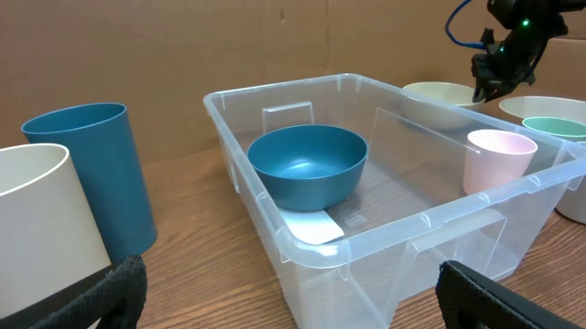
the dark blue bowl located at (308,158) fingertip range = 39.7 cm.
the white cup located at (51,245) L/R = Left.
